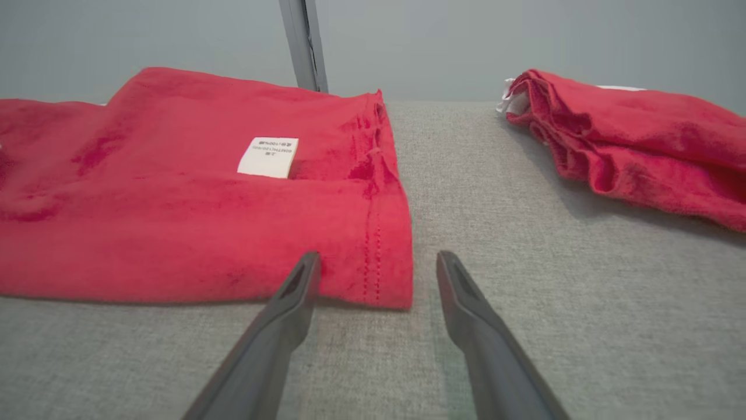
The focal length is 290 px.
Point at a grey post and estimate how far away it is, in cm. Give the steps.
Pixel: (303, 43)
Endpoints: (289, 48), (321, 44)
Size in the image = √((321 - 289)² + (48 - 44)²) = 32 px
Real size ≈ 6.6 cm
Distance from the camera = focal length · real size / size in the image = 290 · 6.6 / 32 = 59.8 cm
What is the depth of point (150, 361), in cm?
9.9
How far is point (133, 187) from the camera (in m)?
0.14
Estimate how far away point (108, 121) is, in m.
0.20
